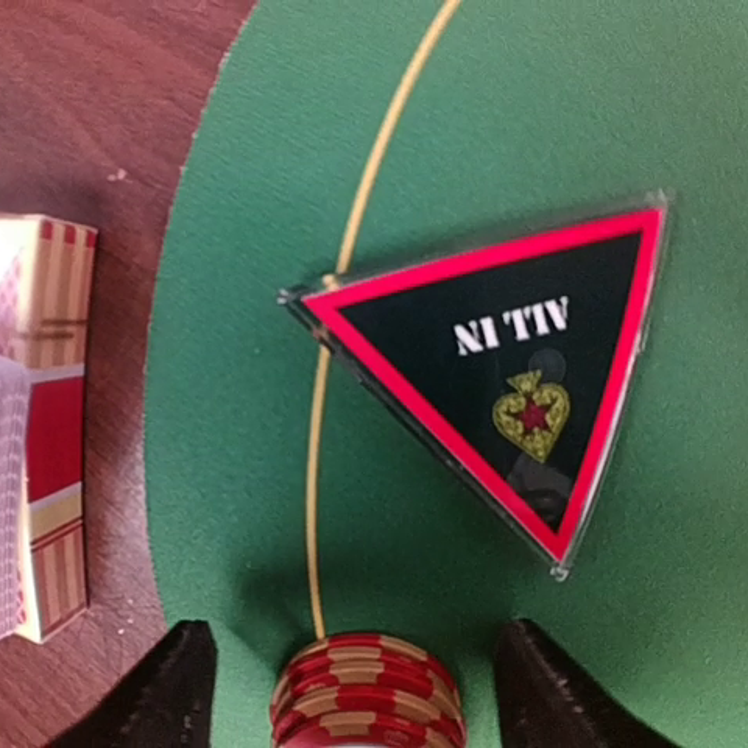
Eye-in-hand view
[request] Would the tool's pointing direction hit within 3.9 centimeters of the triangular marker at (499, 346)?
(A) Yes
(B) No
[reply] B
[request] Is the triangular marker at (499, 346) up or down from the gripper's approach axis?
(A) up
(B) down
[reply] A
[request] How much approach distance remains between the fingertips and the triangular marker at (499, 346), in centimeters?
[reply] 1.2 centimeters
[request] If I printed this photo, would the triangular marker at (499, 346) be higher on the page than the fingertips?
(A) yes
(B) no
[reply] A
